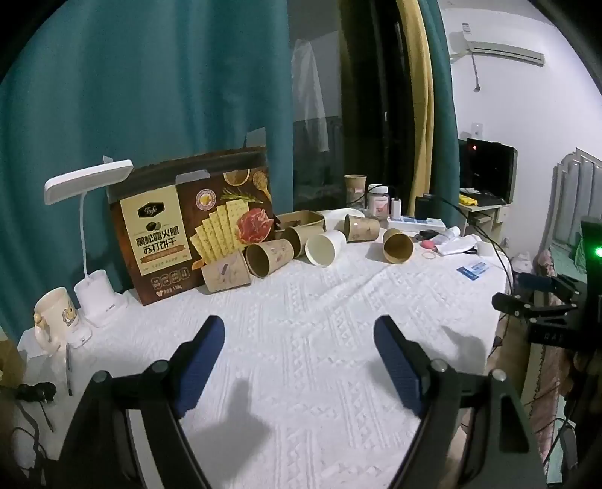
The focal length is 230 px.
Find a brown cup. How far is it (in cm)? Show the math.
Position in the image: (264, 257)
Endpoints: (267, 241), (272, 272)
Size in the image = √((272 − 267)² + (272 − 241)²) = 31 px
Real size ≈ 6.2 cm
Depth = focal length × real size ÷ size in the image = 230 × 6.2 ÷ 31 = 46.0 cm
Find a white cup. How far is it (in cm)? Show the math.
Position in the image: (323, 248)
Endpoints: (311, 262), (336, 230)
Size in the image = √((336 − 311)² + (262 − 230)²) = 41 px
Real size ≈ 9.1 cm
Depth = focal length × real size ÷ size in the image = 230 × 9.1 ÷ 41 = 51.0 cm
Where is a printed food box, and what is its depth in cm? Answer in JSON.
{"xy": [180, 214], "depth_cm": 38.4}
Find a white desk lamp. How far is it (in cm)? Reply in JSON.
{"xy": [113, 172], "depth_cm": 24.2}
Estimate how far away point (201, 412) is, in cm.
20.7
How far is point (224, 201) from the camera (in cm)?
42.9
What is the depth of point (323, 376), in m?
0.259
